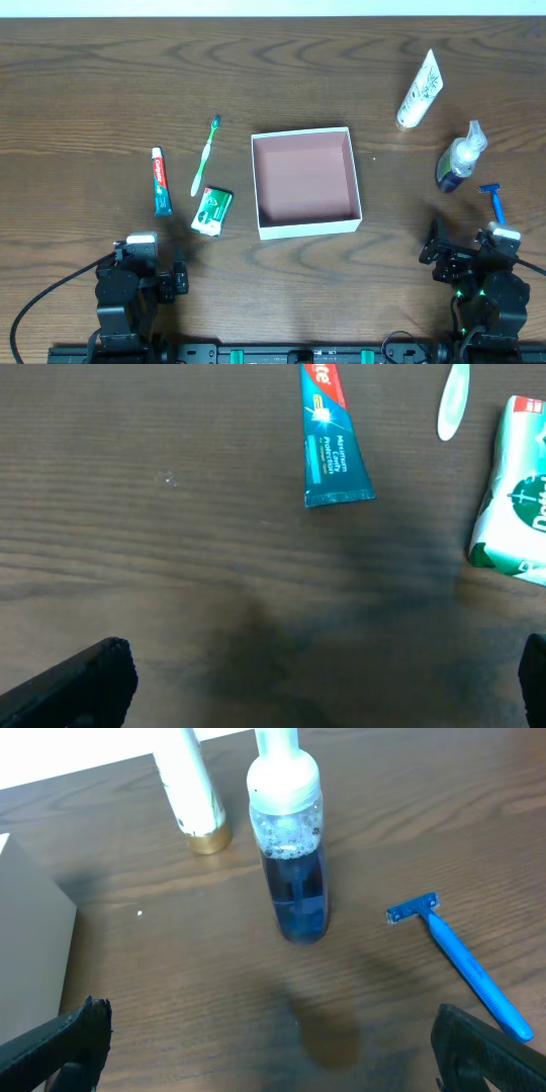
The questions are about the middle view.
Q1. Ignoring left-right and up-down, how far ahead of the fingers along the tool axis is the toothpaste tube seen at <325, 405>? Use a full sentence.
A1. To be level with the toothpaste tube seen at <325, 405>, the gripper must still advance 5.8 in.

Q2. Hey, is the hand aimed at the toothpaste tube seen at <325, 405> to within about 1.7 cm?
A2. Nope

